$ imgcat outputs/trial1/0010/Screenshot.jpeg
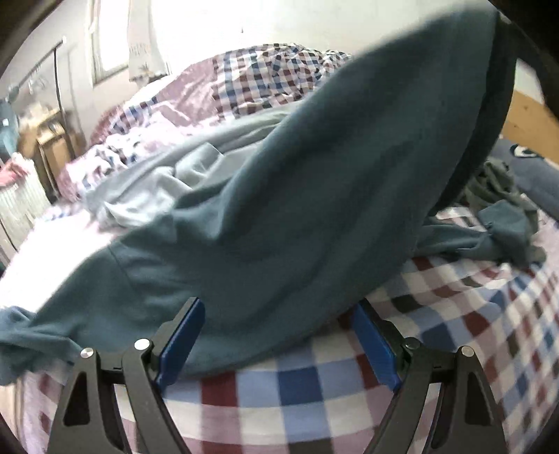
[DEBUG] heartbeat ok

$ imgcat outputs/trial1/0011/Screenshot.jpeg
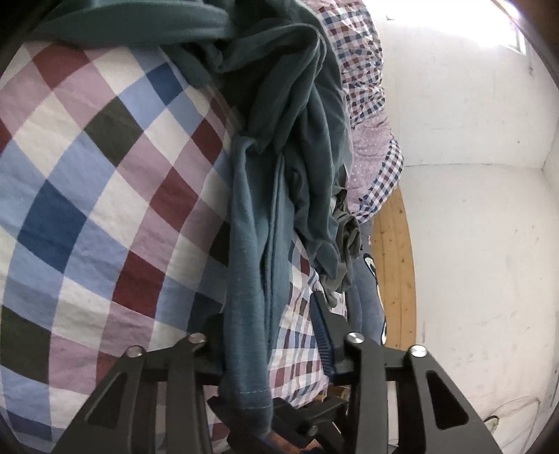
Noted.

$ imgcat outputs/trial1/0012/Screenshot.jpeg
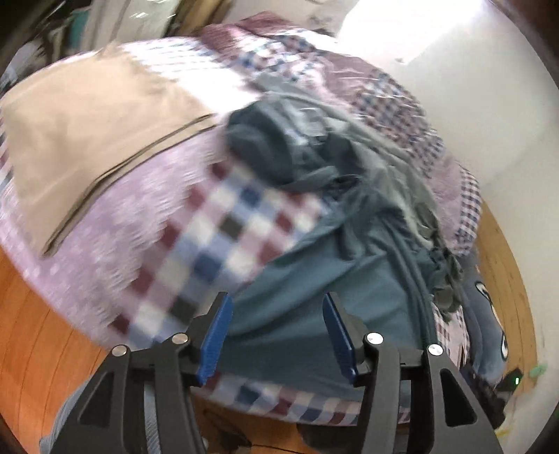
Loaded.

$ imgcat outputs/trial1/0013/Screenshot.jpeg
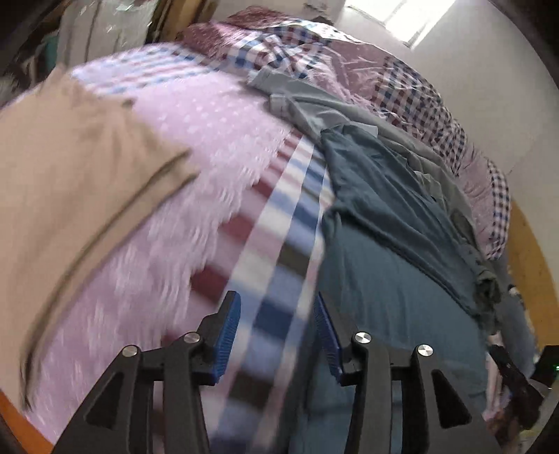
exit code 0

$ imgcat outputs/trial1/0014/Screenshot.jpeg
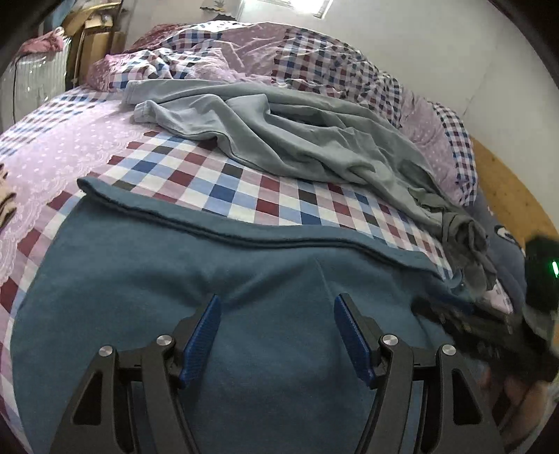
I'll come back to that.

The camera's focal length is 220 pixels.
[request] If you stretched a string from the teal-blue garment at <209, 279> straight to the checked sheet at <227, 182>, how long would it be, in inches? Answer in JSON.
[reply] {"value_in": 5.7}
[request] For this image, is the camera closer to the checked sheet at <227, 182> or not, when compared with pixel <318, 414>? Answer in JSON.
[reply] {"value": false}
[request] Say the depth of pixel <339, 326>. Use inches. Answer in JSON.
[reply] {"value_in": 4.2}
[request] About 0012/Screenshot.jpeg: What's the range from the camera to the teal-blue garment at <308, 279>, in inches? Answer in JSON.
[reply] {"value_in": 9.2}
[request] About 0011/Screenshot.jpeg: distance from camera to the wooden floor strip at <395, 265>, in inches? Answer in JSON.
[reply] {"value_in": 44.6}
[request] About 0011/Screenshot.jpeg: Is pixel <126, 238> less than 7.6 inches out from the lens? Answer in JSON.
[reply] {"value": true}
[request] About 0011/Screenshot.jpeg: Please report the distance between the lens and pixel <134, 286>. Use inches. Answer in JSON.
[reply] {"value_in": 3.3}
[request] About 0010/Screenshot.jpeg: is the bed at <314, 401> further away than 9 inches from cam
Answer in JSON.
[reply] {"value": false}
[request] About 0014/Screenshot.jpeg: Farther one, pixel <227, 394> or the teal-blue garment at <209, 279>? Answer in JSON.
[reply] {"value": "teal-blue garment at <209, 279>"}
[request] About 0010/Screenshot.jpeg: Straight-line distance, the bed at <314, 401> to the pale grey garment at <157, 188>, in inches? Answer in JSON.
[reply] {"value_in": 14.1}
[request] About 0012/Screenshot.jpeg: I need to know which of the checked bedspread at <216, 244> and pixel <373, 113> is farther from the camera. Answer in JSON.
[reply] {"value": "pixel <373, 113>"}
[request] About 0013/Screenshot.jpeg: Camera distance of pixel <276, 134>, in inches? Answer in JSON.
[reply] {"value_in": 11.4}
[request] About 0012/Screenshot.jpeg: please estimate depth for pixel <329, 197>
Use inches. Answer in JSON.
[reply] {"value_in": 12.8}
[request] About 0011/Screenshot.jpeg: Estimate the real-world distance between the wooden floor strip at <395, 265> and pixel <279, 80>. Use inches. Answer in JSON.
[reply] {"value_in": 49.5}
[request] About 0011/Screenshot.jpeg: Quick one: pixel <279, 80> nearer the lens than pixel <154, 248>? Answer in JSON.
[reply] {"value": false}
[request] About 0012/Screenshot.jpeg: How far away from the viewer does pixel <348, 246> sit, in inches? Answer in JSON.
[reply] {"value_in": 11.5}
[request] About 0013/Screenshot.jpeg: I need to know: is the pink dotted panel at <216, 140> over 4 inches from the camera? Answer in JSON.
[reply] {"value": true}
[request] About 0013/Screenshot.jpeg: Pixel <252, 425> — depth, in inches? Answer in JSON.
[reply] {"value_in": 3.8}
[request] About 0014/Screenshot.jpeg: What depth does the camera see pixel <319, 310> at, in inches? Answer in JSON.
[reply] {"value_in": 5.1}
